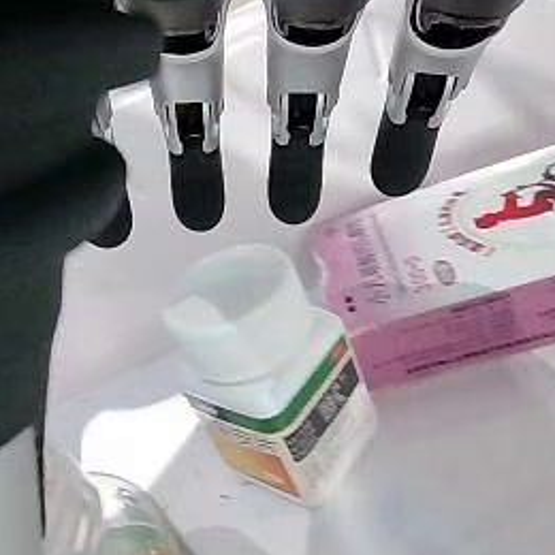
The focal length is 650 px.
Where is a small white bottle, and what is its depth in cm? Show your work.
Pixel: (278, 391)
Endpoints: (213, 258), (330, 492)
Apparent size = √((330 - 213)² + (492 - 258)²) = 262 px
Actual size ≈ 7.4 cm
Depth = focal length × actual size / apparent size = 650 × 7.4 / 262 = 18.4 cm
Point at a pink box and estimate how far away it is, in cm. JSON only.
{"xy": [538, 248], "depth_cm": 18.3}
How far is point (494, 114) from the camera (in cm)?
21.5
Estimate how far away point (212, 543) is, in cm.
19.0
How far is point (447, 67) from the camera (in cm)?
11.8
